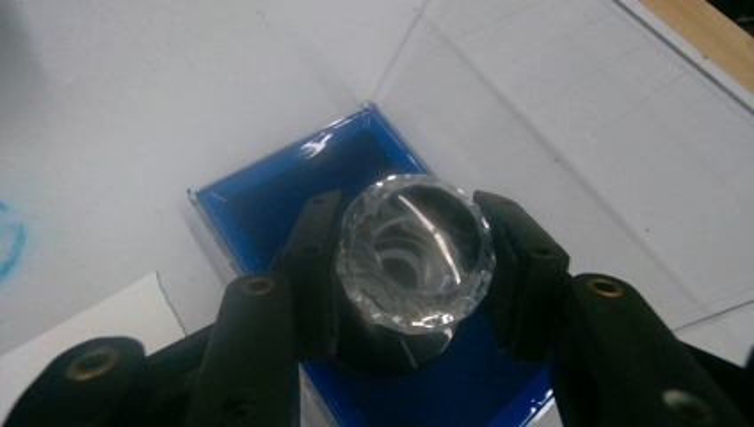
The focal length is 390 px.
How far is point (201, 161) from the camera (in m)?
0.167
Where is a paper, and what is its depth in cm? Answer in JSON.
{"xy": [134, 315], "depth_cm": 13.8}
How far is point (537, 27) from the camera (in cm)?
23.9
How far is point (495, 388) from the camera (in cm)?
13.1
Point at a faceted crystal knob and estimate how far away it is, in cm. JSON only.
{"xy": [425, 298], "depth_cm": 8.5}
